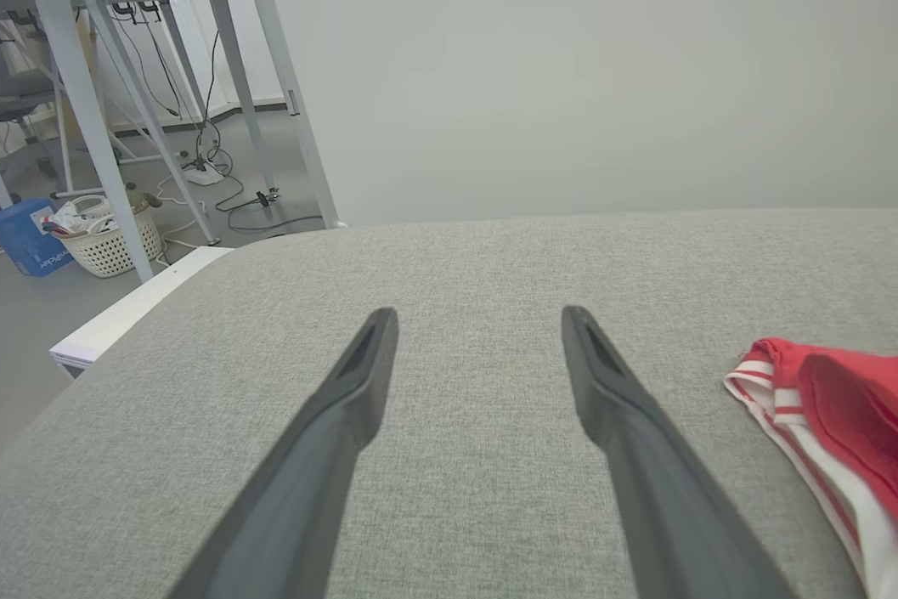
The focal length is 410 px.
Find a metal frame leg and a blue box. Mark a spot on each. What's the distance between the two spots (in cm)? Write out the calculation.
Metal frame leg: at (125, 62), depth ≈ 101.1 cm
Blue box: at (38, 253), depth ≈ 124.2 cm
Offset in the image plane ≈ 66.5 cm
Depth offset = 124.2 − 101.1 = 23.1 cm
Straight-line distance = √(offset in the image plane² + depth offset²) = √(66.5² + 23.1²) = 70.4 cm
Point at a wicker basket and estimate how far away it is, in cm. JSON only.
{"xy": [98, 249], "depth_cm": 114.0}
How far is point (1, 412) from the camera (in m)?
0.815
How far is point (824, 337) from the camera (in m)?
0.230
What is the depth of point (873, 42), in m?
0.449
